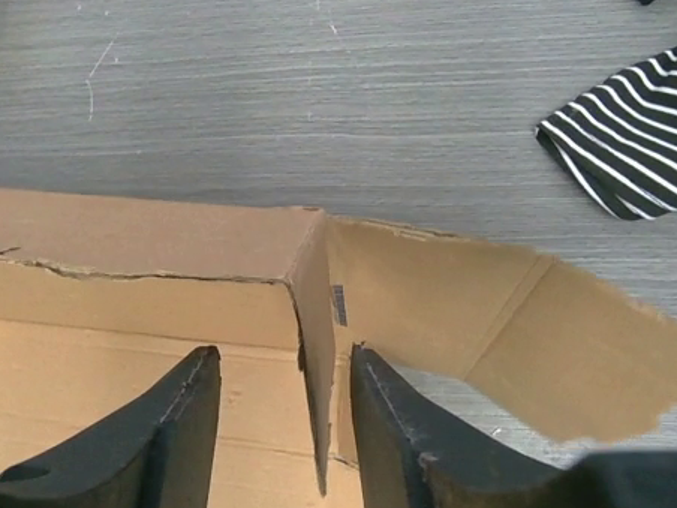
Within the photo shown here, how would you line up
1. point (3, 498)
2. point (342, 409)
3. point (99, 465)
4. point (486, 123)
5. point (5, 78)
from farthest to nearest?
point (5, 78)
point (486, 123)
point (342, 409)
point (99, 465)
point (3, 498)

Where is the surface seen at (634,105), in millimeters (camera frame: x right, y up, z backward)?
(167, 83, -351)

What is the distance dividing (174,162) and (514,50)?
219 mm

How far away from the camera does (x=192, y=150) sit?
1.217 ft

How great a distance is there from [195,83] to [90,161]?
0.279ft

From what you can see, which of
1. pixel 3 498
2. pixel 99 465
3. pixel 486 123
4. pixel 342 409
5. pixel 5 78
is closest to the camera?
pixel 3 498

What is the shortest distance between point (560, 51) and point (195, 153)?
0.752ft

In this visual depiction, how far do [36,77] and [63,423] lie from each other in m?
0.23

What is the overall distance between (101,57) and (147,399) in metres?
0.35

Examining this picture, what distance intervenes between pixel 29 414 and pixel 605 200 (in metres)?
0.36

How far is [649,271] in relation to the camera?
34.3cm

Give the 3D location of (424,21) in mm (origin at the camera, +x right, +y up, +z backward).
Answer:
(52, 143, -375)

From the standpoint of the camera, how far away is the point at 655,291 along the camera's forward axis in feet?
1.12

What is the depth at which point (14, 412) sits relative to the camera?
350 mm

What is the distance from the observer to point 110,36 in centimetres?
38.8

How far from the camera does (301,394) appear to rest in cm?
34.1

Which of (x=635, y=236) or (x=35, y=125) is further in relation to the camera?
(x=35, y=125)

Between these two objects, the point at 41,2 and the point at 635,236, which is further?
the point at 41,2

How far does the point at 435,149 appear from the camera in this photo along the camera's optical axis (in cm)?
36.2

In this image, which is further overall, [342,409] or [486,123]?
[486,123]

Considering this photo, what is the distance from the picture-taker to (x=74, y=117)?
1.248ft

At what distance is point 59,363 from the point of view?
0.35 metres

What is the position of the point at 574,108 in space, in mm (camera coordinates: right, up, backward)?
(134, 82, -351)
